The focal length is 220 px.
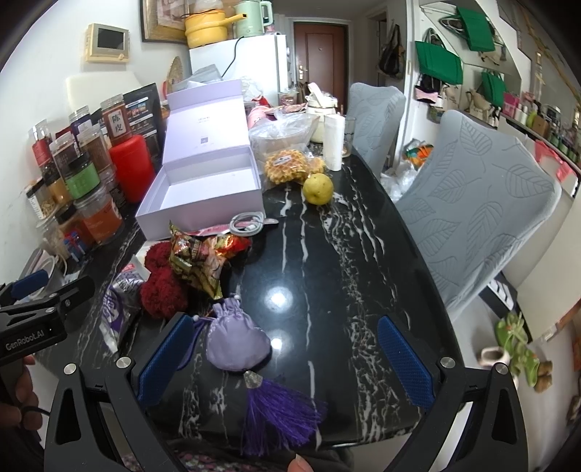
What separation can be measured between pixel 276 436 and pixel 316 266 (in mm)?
215

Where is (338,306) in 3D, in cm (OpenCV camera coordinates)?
(6.2, 6.9, 25.4)

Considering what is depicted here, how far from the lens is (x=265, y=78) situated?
91.2cm

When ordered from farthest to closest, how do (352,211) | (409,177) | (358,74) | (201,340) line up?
(358,74), (409,177), (352,211), (201,340)

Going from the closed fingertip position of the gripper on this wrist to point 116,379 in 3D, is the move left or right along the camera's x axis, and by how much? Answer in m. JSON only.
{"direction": "left", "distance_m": 0.061}

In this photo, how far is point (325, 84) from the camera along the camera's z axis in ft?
10.089

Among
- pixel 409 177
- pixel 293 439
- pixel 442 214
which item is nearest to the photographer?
pixel 293 439

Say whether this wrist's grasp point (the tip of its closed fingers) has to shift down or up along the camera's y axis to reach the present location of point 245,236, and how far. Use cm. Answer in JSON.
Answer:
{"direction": "up", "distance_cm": 5.2}

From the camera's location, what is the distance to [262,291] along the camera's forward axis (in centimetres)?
27.4

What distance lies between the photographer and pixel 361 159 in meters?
0.563

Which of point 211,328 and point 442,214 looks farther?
point 442,214

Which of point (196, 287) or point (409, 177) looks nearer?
point (196, 287)

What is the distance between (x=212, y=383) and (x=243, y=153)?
0.476 metres

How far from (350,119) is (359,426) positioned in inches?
23.52

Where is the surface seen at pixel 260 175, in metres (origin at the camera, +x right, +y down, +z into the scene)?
(-0.054, -0.152, 0.454)

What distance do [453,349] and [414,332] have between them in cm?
6.2

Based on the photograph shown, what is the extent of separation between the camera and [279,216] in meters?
0.380

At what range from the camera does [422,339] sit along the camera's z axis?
0.210m

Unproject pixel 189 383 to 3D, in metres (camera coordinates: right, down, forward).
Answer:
(-0.102, 0.143, 0.190)

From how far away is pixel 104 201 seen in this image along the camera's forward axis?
31.8cm

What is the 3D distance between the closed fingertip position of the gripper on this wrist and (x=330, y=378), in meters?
0.122

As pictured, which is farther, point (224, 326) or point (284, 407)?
point (224, 326)

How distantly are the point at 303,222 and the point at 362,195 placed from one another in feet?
0.483

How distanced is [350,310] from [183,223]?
287mm

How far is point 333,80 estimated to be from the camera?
3007 millimetres

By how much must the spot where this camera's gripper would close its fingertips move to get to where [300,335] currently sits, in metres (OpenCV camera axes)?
(0.015, 0.059, 0.101)

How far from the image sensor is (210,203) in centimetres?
33.3
